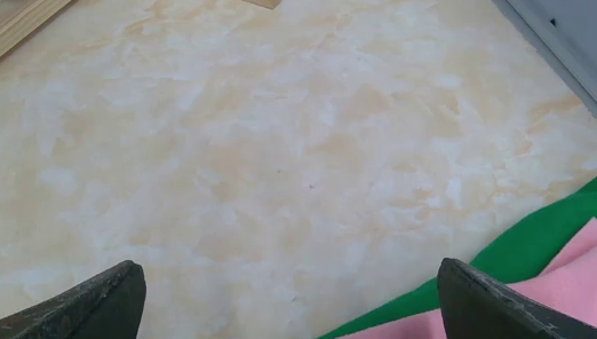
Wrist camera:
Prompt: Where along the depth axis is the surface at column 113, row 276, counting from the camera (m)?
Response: 0.125

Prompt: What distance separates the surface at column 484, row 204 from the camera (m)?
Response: 0.247

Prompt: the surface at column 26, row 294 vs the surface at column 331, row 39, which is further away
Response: surface at column 331, row 39

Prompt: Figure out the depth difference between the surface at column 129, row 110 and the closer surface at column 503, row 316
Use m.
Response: 0.196

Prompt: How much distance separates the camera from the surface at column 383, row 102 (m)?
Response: 0.293

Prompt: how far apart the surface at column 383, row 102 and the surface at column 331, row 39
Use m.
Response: 0.066

